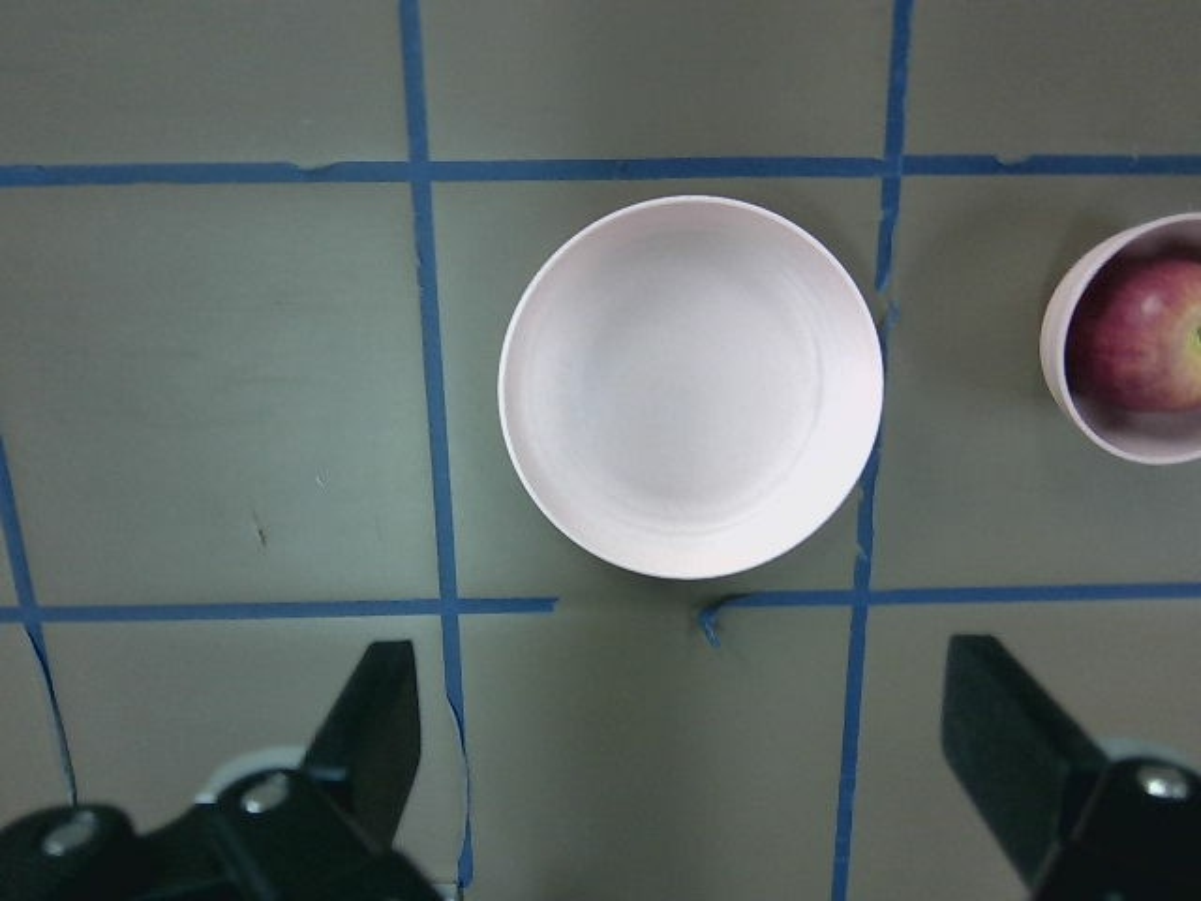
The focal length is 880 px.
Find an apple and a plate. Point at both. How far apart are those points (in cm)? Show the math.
Apple: at (1145, 338), depth: about 41.5 cm
Plate: at (691, 383), depth: about 46.9 cm
Difference across the image: about 21.1 cm
Depth difference = 46.9 - 41.5 = 5.4 cm
Distance = sqrt(difference across the image^2 + depth difference^2) = sqrt(21.1^2 + 5.4^2) = 21.8 cm
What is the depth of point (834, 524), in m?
0.50
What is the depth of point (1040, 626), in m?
0.52
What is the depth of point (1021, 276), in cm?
46.6
